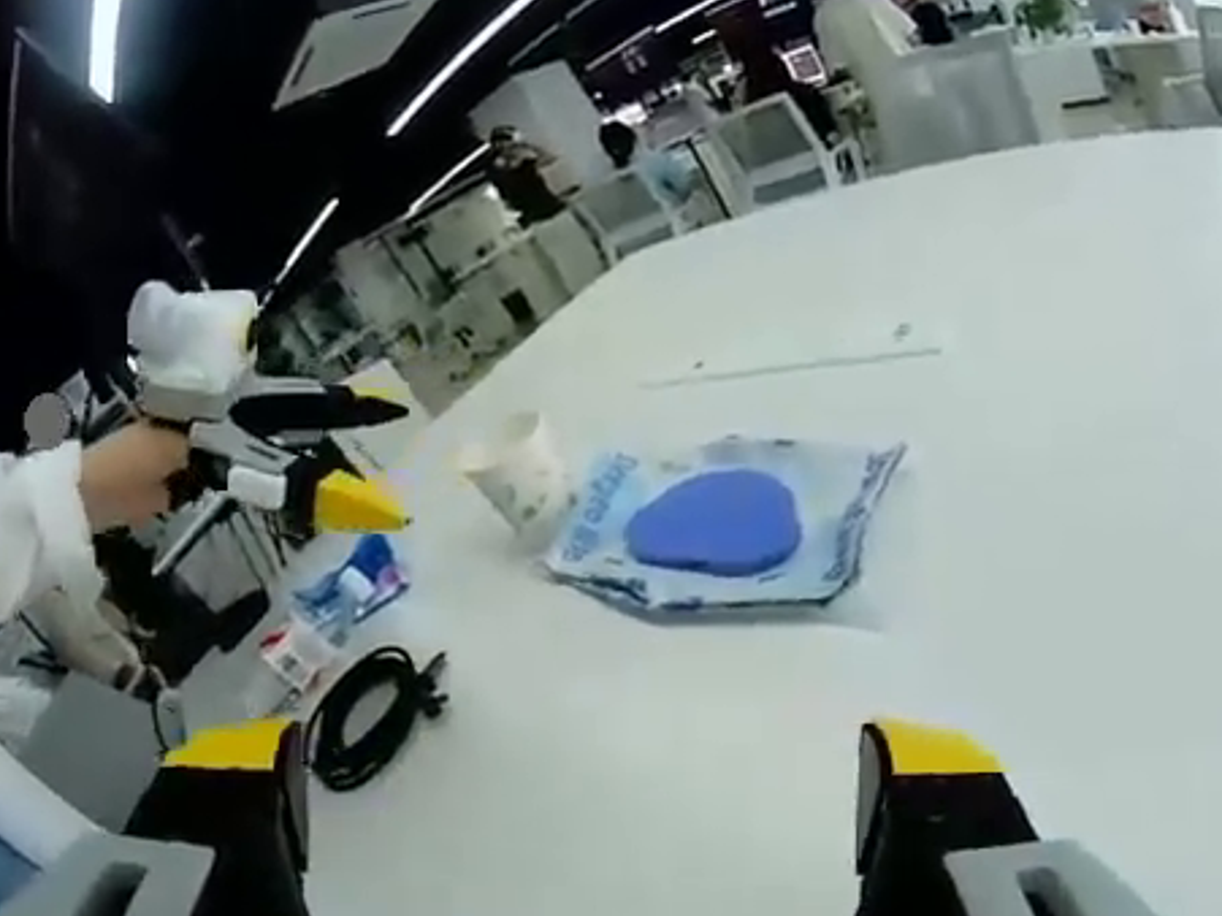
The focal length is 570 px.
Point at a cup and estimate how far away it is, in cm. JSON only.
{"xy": [518, 470], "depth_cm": 38.0}
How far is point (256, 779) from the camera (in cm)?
7.9
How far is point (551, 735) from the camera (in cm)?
26.8
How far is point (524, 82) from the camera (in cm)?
475.0
